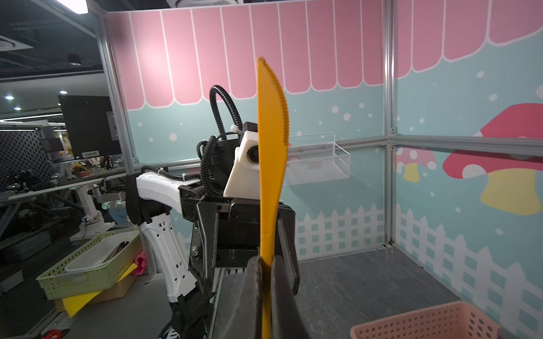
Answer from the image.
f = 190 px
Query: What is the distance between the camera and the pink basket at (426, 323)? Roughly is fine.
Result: About 0.43 metres
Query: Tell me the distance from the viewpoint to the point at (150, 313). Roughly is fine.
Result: About 0.60 metres
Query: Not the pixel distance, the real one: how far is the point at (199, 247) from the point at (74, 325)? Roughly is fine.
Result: About 0.77 metres
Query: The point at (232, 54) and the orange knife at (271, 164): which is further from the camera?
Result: The point at (232, 54)
